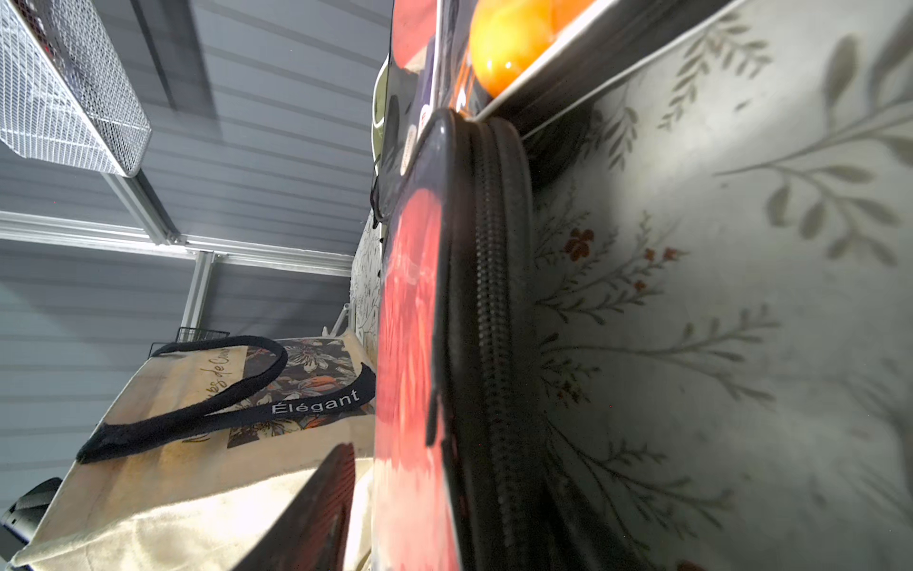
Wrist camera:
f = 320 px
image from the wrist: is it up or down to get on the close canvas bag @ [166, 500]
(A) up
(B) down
B
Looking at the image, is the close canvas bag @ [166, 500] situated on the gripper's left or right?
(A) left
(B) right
A
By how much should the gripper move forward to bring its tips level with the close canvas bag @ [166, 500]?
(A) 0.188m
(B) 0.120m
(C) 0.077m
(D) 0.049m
C
